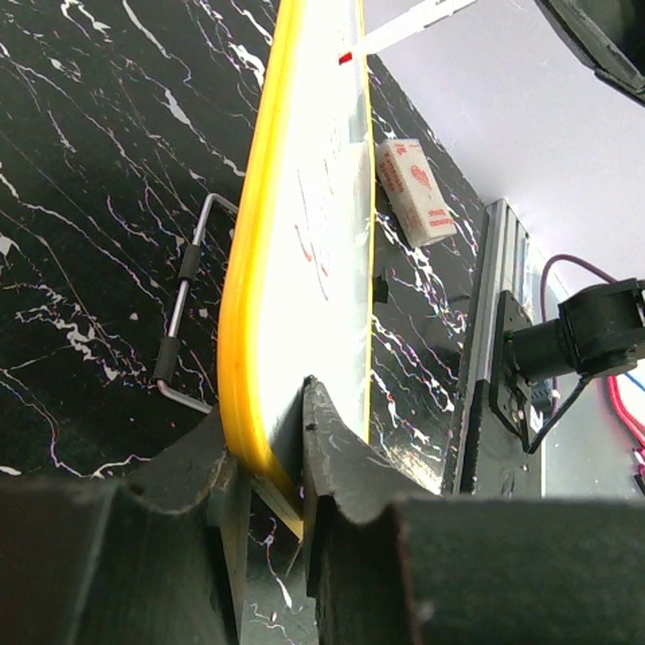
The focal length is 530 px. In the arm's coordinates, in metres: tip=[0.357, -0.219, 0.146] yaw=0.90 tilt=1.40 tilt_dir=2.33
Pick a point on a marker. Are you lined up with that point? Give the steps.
Marker: at (394, 34)
Where the gripper would land if lowered straight down: (82, 471)
Offset right in the image ≈ 0.039 m
Offset up in the image ≈ 0.169 m
Image right, in the arm's axes = (cos(yaw), sin(yaw)) = (cos(0.90), sin(0.90)) = (0.622, 0.783)
Image up, in the arm's axes = (-sin(yaw), cos(yaw)) = (-0.783, 0.622)
Move = offset right × image right + offset up × image up = 0.039 × (0.622, 0.783) + 0.169 × (-0.783, 0.622) = (-0.108, 0.136) m
Target = tip + move = (0.357, -0.219) + (-0.108, 0.136) = (0.249, -0.083) m
Length of the move = √((-0.108)² + 0.136²) = 0.174 m
Lined up (within 0.02 m)? 0.174 ≥ 0.02, so no
